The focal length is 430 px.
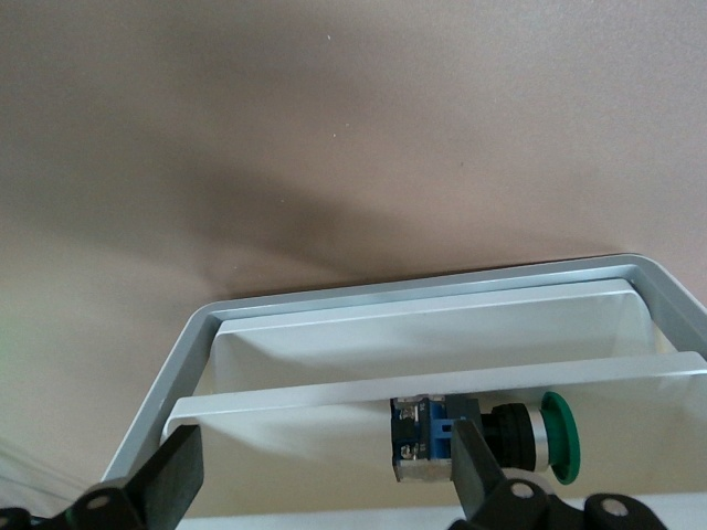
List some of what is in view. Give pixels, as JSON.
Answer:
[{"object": "green-capped button", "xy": [486, 440]}]

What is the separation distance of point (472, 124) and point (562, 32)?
5.3 centimetres

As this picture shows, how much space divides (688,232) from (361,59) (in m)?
0.204

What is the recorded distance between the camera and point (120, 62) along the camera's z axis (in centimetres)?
20.7

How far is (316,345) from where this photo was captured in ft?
0.894

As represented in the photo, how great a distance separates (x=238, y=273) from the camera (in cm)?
27.9

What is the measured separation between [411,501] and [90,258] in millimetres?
250

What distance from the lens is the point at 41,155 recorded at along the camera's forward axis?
0.239 m

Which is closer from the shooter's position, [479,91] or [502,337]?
[479,91]

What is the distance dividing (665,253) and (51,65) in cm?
34.7

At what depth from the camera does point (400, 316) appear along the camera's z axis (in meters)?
0.256

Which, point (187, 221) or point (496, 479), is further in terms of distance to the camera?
point (187, 221)

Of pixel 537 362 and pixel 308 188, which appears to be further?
pixel 537 362

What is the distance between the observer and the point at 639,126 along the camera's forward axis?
208 millimetres

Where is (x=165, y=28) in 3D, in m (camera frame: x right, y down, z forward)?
(-0.089, -0.112, 0.197)

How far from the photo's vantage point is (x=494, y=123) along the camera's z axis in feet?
0.697

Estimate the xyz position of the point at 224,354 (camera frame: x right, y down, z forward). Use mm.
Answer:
(-84, 54, 273)

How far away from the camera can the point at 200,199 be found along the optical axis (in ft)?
0.816
